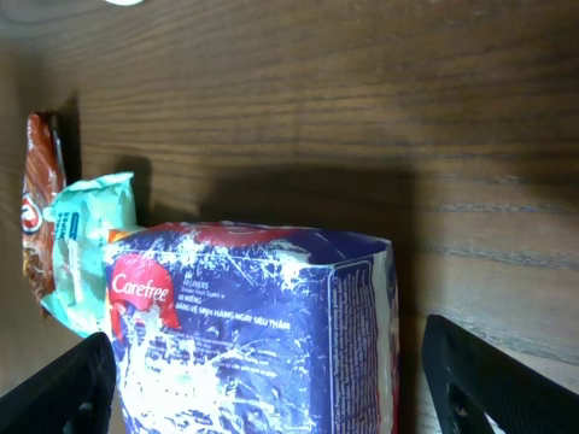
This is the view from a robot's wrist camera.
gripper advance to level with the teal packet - 6.2 inches.
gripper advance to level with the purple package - 1.3 inches.
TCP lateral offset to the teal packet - Left by 4.3 inches.
